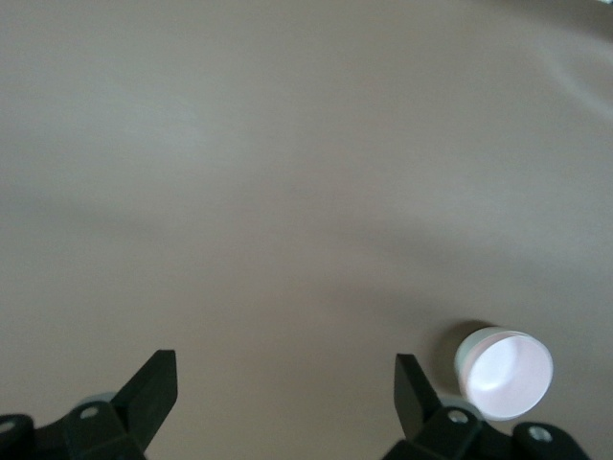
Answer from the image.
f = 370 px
Tell me the distance from the viewpoint to the white bowl seen at 464,356. In centimetres, please. Answer: 51.1 cm from the camera.
distance from camera to the spot at pixel 26,95 (centimetres)? Answer: 47.7 cm from the camera.
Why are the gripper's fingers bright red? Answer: The gripper's fingers are black, not bright red.
What's the distance to the spot at pixel 295,226 from the camera position (centimetres)? Answer: Roughly 51.1 cm.
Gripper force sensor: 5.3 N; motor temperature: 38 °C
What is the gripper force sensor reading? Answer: The gripper force sensor reads 5.3 N.
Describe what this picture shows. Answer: Two dark gripper fingers reach in over a plain greyish-beige surface, with a small white, hollow, cup-like object by the right one.
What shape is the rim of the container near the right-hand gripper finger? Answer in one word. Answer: Round
